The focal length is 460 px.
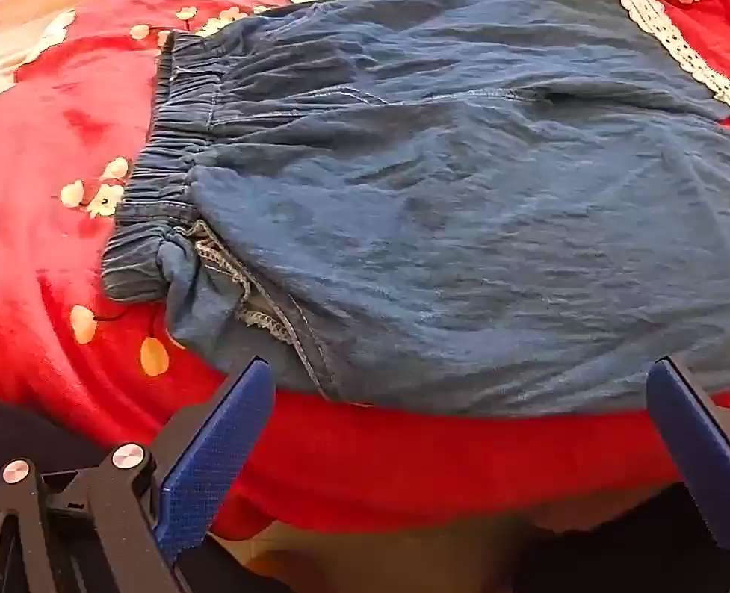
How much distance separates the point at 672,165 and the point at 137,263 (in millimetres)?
300

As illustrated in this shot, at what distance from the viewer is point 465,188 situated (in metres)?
0.213

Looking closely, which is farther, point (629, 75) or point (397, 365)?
point (629, 75)

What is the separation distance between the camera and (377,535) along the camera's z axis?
566 mm

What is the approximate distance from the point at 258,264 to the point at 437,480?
0.123 m

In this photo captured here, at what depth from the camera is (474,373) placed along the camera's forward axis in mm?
176

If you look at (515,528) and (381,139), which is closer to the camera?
(381,139)

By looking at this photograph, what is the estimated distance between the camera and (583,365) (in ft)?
0.598

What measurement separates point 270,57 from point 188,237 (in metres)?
0.140

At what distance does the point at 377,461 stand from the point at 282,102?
0.627 ft

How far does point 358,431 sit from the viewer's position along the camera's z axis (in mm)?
186

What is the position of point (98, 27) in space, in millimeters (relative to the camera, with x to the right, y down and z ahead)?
(-251, -219, 306)

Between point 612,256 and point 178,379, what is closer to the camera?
point 178,379

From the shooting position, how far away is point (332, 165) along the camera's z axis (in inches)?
8.72

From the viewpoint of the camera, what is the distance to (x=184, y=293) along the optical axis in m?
0.170

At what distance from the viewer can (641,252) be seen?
0.671 feet

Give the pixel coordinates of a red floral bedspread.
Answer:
(10, 284)

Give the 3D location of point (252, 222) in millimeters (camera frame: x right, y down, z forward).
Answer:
(-46, -29, 183)
